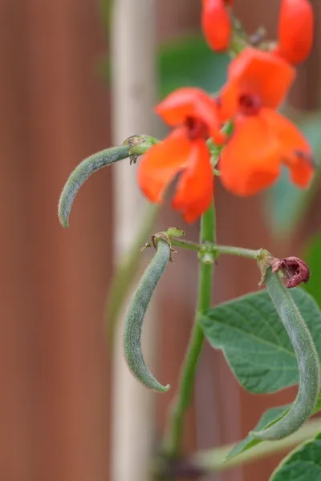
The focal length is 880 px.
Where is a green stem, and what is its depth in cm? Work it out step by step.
Position in the image: (194, 345)
Edge pixels: (172, 455), (213, 208)
Size in pixels = √((213 − 172)² + (455 − 208)²) = 250 px
Actual size ≈ 5.6 cm
Distance = focal length × actual size / size in pixels = 880 × 5.6 / 250 = 19.7 cm
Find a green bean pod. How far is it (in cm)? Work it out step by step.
Position in the image: (139, 318)
Edge pixels: (136, 377), (158, 238)
Size in pixels = √((158 − 136)² + (377 − 238)²) = 141 px
Actual size ≈ 2.4 cm
Distance = focal length × actual size / size in pixels = 880 × 2.4 / 141 = 15.0 cm
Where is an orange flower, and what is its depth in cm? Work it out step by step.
Position in the image: (260, 125)
Edge pixels: (252, 48), (265, 186)
Size in pixels = √((265 − 252)² + (186 − 48)²) = 139 px
Actual size ≈ 2.6 cm
Distance = focal length × actual size / size in pixels = 880 × 2.6 / 139 = 16.5 cm
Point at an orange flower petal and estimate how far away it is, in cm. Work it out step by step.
Position in the image: (195, 183)
Edge pixels: (188, 221), (203, 141)
Size in pixels = √((203 − 188)² + (221 − 141)²) = 81 px
Actual size ≈ 1.5 cm
Distance = focal length × actual size / size in pixels = 880 × 1.5 / 81 = 16.3 cm
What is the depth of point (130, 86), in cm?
27.2
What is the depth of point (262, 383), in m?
0.19
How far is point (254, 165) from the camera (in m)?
0.16
